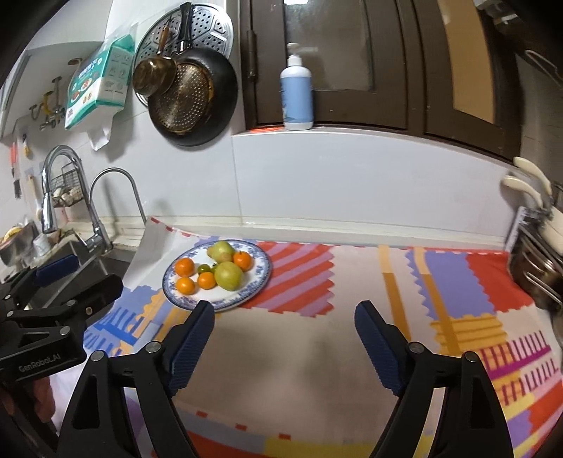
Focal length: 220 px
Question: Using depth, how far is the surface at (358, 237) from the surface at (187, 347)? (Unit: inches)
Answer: approx. 16.6 in

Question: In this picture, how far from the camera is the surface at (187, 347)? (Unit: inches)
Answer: approx. 3.0 in

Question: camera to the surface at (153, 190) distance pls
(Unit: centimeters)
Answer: approx. 50.1 cm

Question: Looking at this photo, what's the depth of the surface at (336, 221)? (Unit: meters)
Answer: approx. 0.455 m

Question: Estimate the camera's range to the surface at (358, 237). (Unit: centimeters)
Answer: approx. 44.5 cm

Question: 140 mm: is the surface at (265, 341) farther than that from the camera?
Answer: yes

